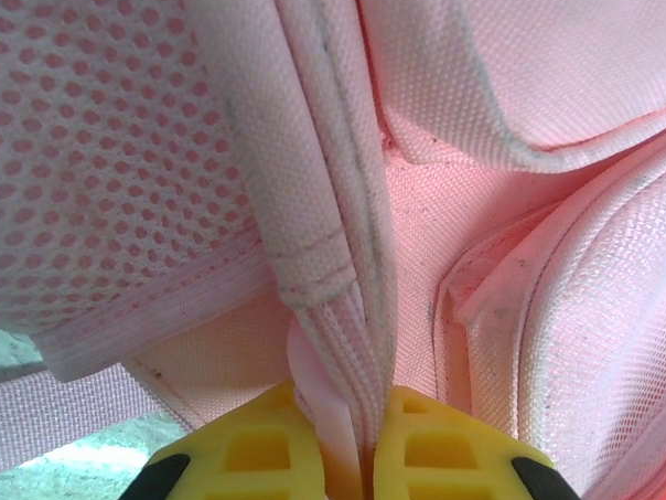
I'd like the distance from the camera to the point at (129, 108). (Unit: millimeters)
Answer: 74 millimeters
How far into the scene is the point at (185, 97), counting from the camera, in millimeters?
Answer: 74 millimeters
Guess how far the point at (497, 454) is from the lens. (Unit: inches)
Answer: 2.5 inches
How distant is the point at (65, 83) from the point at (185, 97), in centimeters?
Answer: 1.8 centimeters
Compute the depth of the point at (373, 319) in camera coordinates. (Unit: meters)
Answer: 0.075 meters
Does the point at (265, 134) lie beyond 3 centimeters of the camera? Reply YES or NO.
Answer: YES
